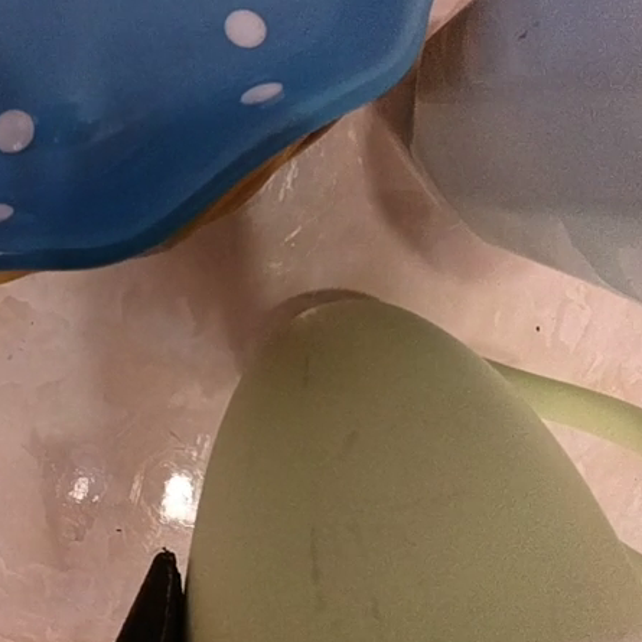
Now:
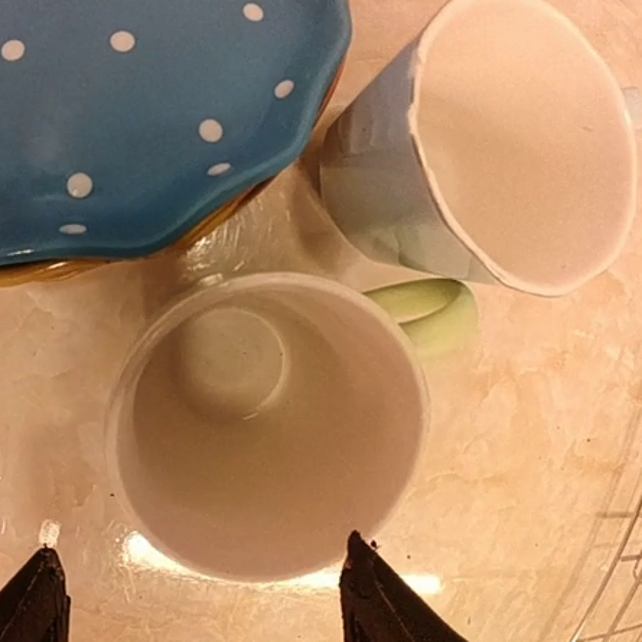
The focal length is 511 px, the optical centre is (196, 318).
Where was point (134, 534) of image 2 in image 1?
hidden
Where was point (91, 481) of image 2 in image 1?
[92, 513]
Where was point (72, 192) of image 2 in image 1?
[0, 144]
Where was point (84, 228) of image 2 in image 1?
[11, 211]
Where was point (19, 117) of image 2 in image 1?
out of view
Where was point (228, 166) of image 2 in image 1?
[279, 89]
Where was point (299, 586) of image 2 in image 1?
hidden
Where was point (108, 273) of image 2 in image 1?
hidden
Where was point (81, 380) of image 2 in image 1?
[73, 391]
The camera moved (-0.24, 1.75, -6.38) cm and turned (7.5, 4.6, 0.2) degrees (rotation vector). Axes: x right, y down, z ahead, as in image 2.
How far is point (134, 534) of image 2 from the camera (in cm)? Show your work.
In image 1: hidden, so can't triangulate
Depth ≈ 22.5 cm
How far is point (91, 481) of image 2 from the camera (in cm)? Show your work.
In image 1: (92, 513)
Lens distortion: too large to triangulate
Depth ≈ 22.1 cm
